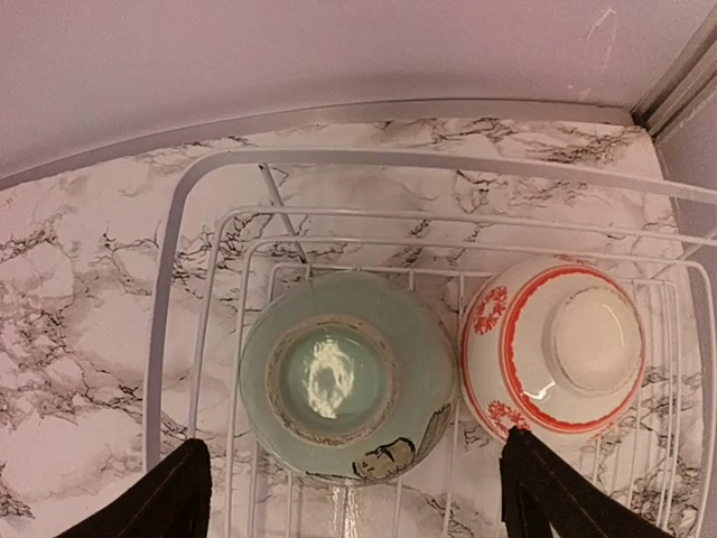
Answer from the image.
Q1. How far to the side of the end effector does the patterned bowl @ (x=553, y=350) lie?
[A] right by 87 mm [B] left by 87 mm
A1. [A]

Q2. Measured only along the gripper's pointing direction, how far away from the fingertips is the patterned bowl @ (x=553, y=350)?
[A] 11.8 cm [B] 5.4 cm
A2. [B]

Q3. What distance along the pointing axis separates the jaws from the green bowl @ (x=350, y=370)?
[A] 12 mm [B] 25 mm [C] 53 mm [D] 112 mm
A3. [C]

